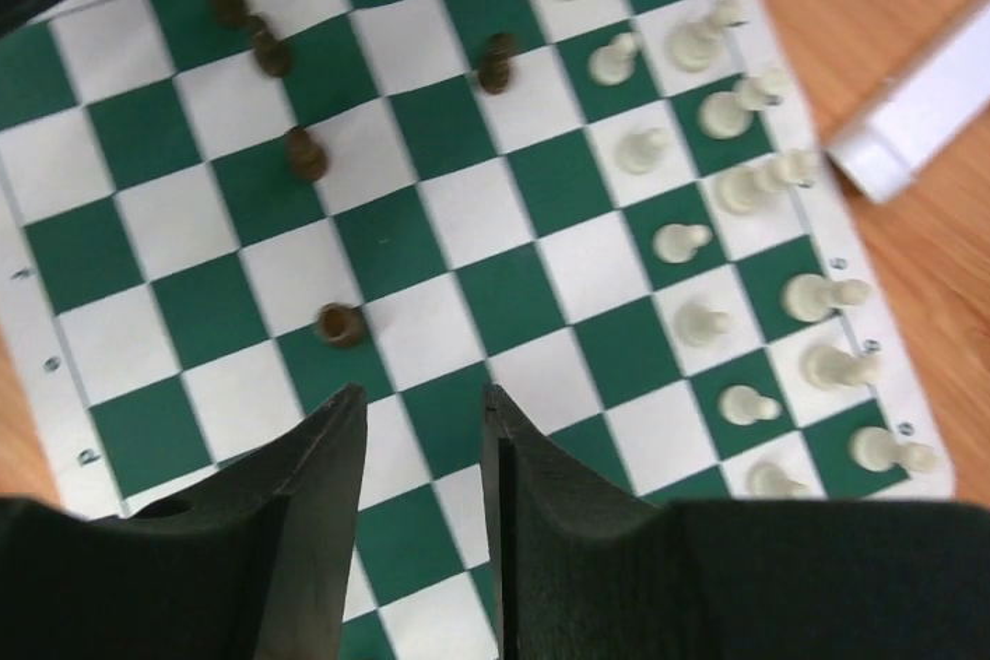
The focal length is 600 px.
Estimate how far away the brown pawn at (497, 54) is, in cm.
23.4
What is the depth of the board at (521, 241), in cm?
24.2
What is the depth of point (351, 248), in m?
0.24
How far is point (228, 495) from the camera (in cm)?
7.9
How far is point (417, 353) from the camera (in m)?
0.24
